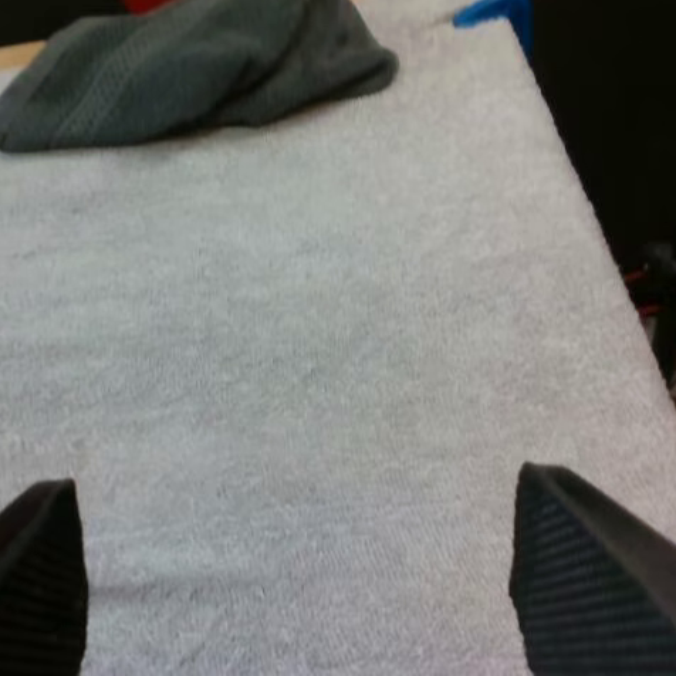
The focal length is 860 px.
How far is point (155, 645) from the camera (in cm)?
34.1
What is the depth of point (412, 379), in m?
0.41
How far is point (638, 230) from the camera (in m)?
1.07
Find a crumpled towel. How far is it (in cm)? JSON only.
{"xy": [189, 66], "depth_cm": 54.9}
